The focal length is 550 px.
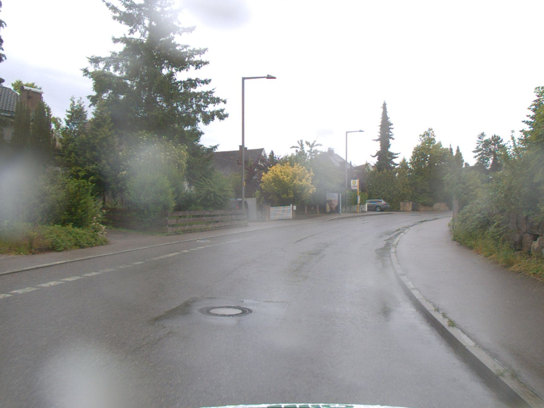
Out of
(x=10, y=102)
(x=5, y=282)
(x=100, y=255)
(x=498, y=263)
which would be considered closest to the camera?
(x=5, y=282)

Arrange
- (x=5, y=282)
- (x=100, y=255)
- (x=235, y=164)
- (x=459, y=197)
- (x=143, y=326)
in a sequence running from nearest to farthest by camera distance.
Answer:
(x=143, y=326) < (x=5, y=282) < (x=100, y=255) < (x=459, y=197) < (x=235, y=164)

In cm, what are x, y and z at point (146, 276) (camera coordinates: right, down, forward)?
(-244, 135, 1070)

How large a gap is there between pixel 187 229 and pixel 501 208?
13456mm

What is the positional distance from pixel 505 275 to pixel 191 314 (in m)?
6.30

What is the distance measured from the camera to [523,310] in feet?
23.3

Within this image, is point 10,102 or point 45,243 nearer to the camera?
point 45,243

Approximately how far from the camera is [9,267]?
36.8 ft

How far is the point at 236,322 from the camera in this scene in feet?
22.5

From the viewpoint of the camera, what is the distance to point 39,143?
89.0ft

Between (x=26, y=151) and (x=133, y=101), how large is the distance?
7.78 m

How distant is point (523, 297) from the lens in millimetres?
7999

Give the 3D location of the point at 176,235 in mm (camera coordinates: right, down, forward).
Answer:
(-3764, 1164, 21750)

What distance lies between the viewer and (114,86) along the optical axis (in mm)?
29356

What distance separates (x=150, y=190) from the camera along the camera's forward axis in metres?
22.0

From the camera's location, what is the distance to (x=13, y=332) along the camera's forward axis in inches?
247

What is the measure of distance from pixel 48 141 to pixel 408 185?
54.4 meters

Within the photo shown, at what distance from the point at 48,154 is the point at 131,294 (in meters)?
20.8

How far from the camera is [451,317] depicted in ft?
22.4

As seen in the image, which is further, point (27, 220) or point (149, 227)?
point (149, 227)

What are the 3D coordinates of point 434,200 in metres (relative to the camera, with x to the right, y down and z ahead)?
(23.33, -0.51, 78.56)

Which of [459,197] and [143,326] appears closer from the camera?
[143,326]

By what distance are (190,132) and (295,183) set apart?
15.4 meters
